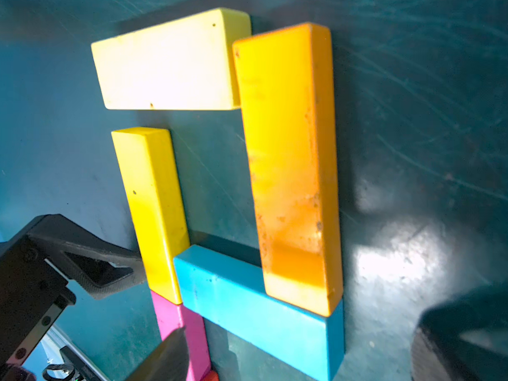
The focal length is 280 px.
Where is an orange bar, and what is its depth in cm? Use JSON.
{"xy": [283, 61], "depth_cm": 8.1}
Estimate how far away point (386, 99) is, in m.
0.081
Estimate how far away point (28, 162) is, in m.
0.287
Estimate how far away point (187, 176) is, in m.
0.144
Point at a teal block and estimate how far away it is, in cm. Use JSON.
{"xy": [222, 288], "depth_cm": 12.9}
